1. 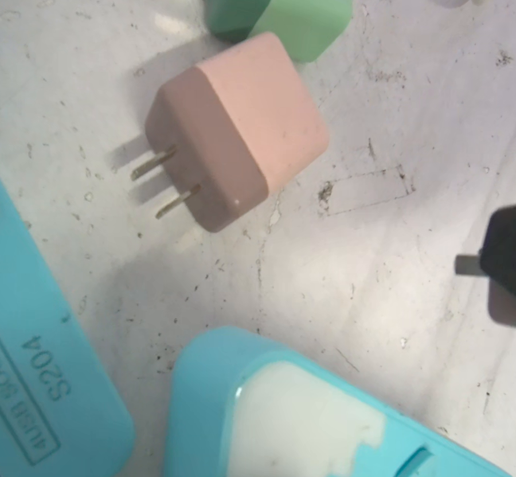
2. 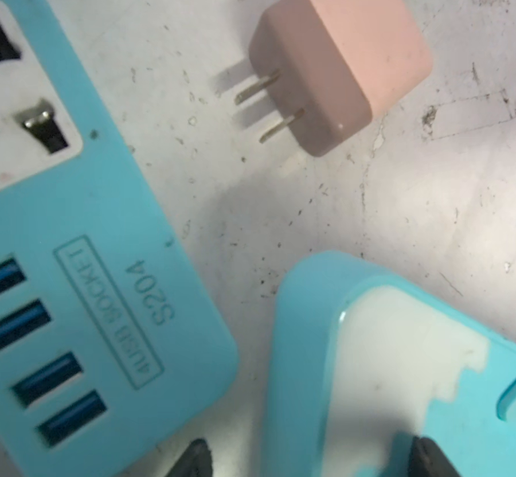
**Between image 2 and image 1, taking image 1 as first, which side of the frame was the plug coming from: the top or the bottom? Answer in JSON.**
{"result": "the bottom"}

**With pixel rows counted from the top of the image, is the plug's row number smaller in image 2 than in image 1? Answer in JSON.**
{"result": "yes"}

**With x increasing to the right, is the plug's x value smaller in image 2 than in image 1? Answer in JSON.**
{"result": "no"}

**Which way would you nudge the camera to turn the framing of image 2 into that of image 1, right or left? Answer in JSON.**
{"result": "right"}

